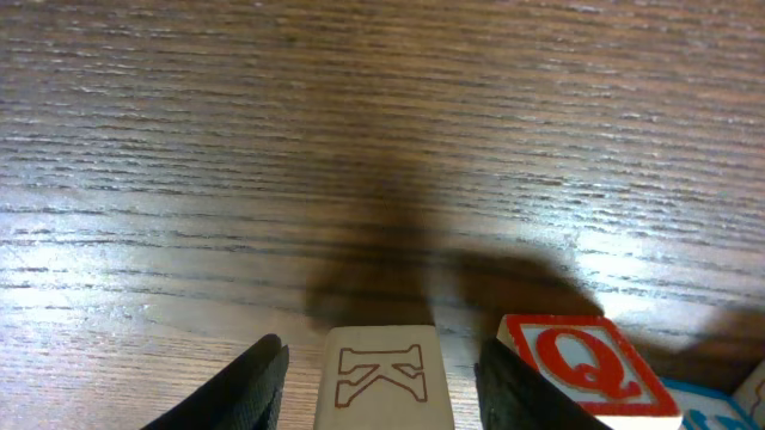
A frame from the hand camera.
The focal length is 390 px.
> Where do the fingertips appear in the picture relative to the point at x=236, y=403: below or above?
above
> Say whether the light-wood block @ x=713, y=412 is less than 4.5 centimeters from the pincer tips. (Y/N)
N
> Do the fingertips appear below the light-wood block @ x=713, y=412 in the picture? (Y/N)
N
